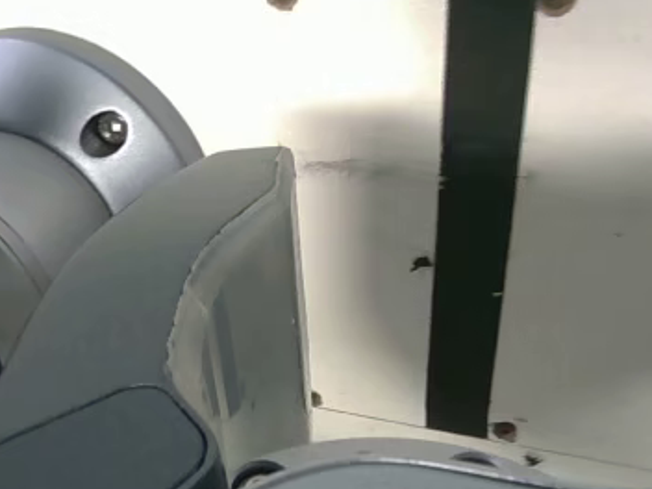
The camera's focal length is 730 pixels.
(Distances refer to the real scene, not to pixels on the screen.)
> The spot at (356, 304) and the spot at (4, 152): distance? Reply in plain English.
About 0.110 metres, straight-line.
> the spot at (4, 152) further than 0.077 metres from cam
yes
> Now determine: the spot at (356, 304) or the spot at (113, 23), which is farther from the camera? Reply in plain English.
The spot at (356, 304) is deeper.
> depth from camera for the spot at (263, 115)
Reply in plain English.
It's 0.197 metres away.
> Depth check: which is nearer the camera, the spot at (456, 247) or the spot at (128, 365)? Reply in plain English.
The spot at (128, 365) is in front.
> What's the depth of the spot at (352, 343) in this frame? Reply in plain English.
Close to 0.232 metres.
